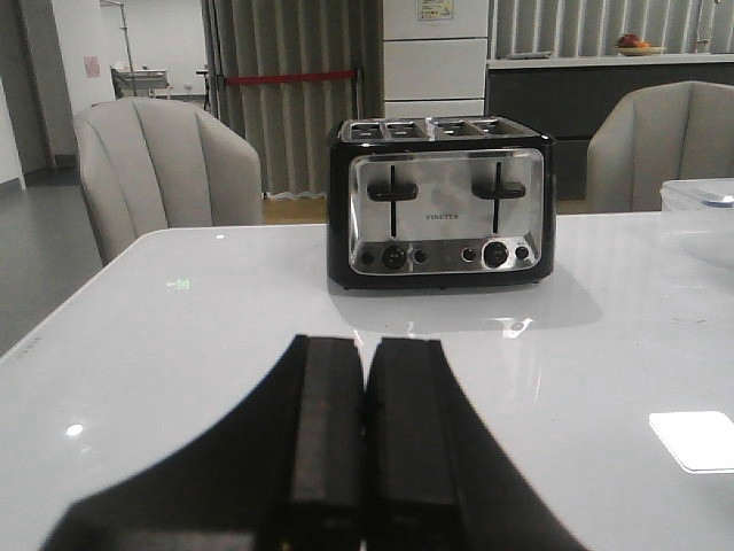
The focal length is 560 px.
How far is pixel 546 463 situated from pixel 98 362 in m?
0.400

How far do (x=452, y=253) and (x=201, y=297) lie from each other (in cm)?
29.7

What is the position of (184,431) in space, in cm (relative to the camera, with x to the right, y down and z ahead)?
(-13.7, 13.5, 42.3)

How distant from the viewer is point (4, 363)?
53.0cm

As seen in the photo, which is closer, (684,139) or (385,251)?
(385,251)

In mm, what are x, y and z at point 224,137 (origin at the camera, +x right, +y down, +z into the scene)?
(-416, -326, 1634)

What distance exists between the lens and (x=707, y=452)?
38.4 centimetres

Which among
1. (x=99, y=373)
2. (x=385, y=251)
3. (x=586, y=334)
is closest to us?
(x=99, y=373)

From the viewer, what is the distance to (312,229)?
2.988 ft

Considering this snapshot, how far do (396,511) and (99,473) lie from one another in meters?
0.382

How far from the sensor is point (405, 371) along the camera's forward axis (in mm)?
103

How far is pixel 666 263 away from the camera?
0.721m

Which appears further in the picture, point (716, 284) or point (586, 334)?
point (716, 284)

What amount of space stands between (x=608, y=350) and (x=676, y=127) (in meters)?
1.375

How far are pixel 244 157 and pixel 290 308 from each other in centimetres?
110.9

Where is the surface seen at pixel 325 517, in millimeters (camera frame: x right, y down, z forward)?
(-5, 33, 70)

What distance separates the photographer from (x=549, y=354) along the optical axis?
1.687ft

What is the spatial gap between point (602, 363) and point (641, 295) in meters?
0.175

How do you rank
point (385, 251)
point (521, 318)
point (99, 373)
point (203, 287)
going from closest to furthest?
point (99, 373) → point (521, 318) → point (385, 251) → point (203, 287)

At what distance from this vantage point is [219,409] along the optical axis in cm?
44.8

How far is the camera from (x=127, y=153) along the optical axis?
1.503m

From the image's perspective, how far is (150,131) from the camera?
1.556m

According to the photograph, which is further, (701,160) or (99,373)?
(701,160)
